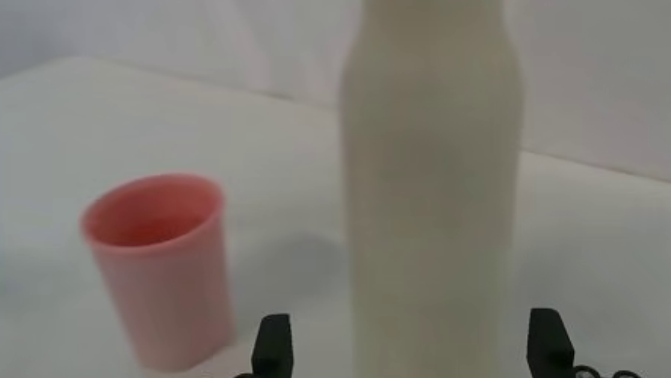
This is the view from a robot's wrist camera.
Measure the width of the pink cup lid from the image. Use centimeters. Just the number. 5.6
The pink cup lid length in centimeters? Just the number. 10.1
Report the point-to-point distance between the pink cup lid at (163, 269) and the thermos at (428, 221). Use centimeters. Just the number. 14.0
